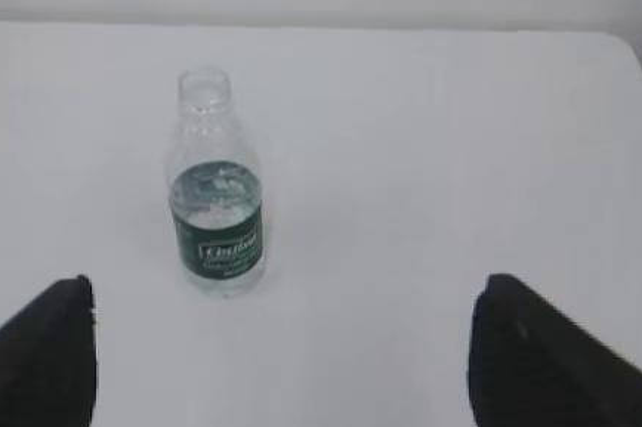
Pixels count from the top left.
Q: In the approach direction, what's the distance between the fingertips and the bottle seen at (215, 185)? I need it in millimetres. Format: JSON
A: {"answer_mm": 280}
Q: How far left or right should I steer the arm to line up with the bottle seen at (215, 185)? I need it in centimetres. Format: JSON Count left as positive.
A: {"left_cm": 3.2}
